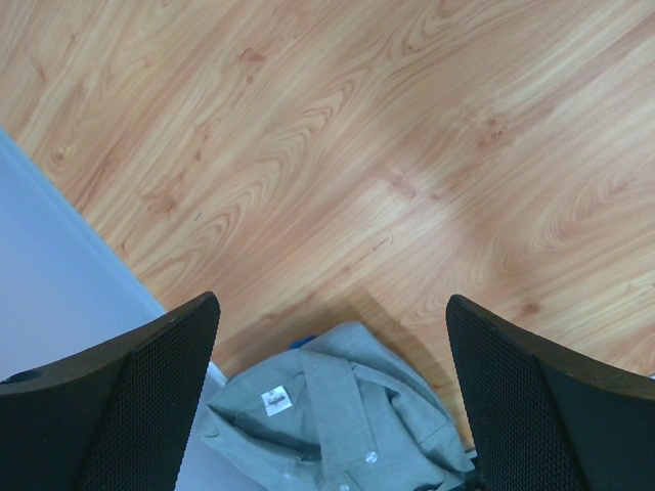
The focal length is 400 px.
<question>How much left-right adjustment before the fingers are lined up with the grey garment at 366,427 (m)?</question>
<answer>right: 0.032m</answer>
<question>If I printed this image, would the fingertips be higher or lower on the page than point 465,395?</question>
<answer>higher</answer>
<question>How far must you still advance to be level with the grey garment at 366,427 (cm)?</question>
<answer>3.5cm</answer>
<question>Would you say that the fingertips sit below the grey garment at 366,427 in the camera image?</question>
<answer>no</answer>
